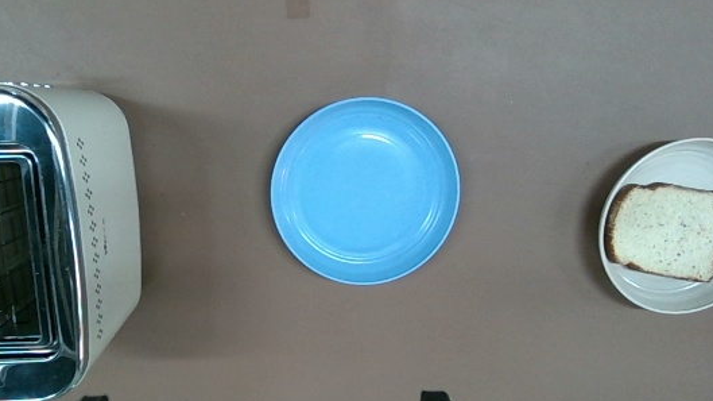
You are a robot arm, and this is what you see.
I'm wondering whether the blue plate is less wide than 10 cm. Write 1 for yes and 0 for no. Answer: 0
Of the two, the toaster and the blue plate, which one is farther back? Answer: blue plate
